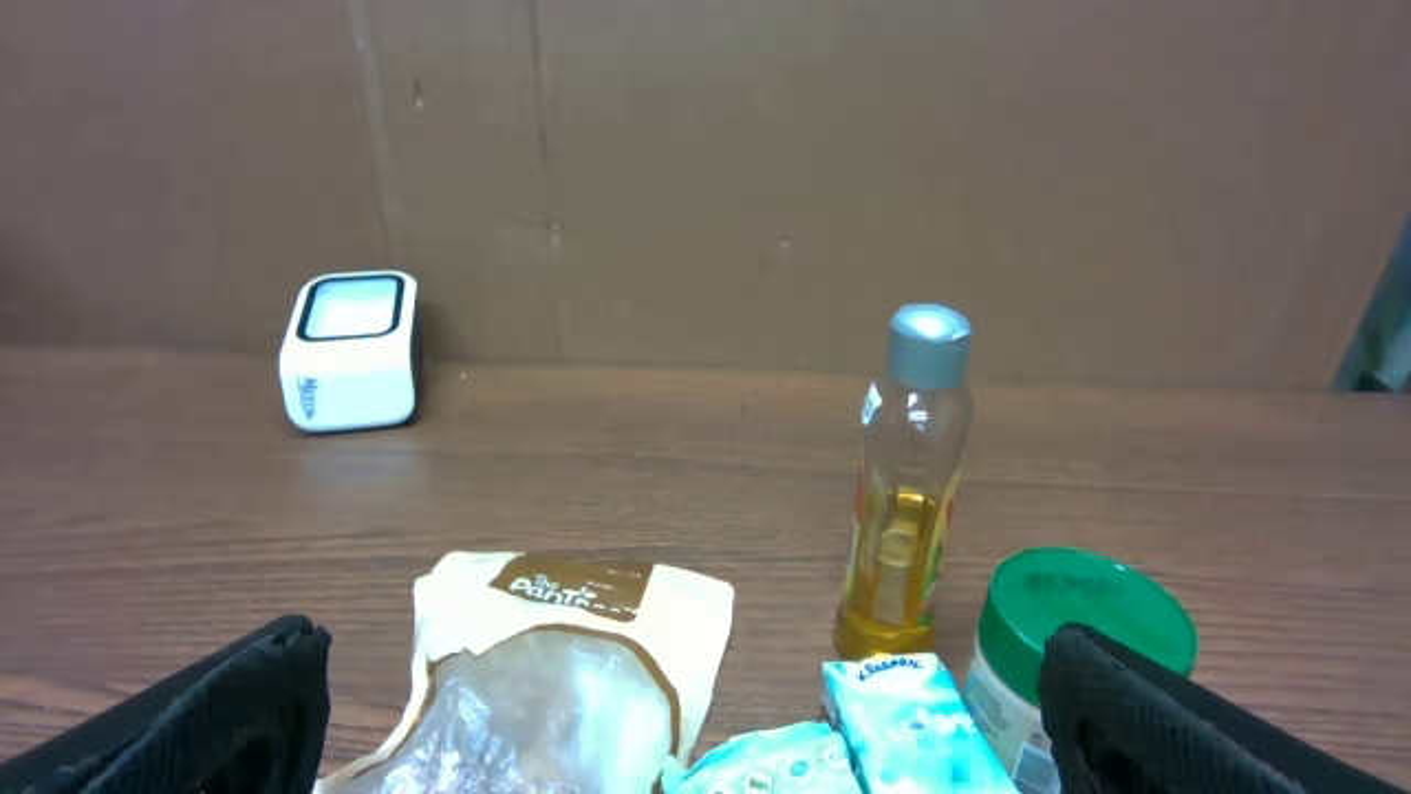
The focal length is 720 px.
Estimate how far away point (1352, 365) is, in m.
0.583
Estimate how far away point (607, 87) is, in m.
0.545
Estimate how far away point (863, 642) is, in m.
0.313
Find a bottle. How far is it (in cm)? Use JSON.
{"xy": [918, 398], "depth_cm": 27.6}
